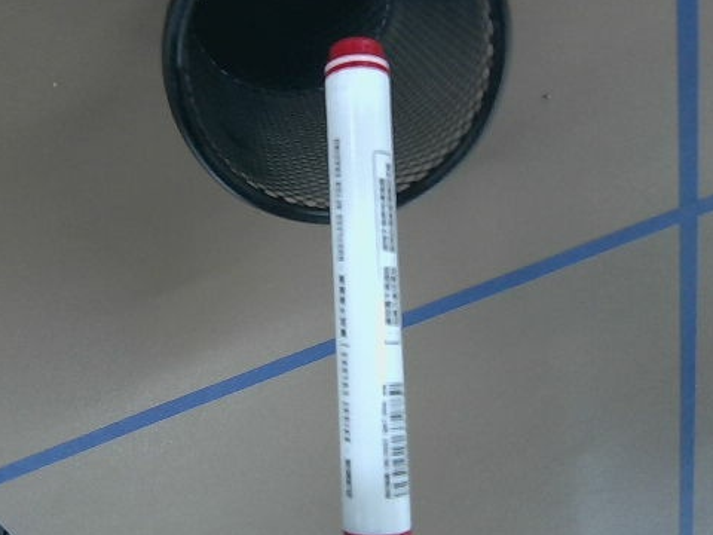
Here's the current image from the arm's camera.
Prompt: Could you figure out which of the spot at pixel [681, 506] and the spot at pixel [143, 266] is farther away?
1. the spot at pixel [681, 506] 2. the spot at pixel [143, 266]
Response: 1. the spot at pixel [681, 506]

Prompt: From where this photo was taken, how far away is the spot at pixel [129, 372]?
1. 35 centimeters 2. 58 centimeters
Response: 1. 35 centimeters

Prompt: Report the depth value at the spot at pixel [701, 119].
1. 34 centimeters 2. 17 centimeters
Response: 1. 34 centimeters

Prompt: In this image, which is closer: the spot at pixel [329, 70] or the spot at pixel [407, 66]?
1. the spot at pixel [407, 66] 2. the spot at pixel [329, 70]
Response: 2. the spot at pixel [329, 70]

